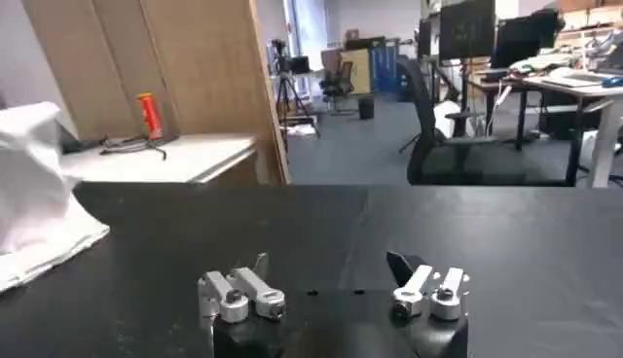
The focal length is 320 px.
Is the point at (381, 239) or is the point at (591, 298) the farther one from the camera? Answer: The point at (381, 239).
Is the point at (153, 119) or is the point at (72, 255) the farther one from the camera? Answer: The point at (153, 119).
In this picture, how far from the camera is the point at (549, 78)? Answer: 172cm.
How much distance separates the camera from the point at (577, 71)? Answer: 169cm.
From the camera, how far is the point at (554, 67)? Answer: 187cm.
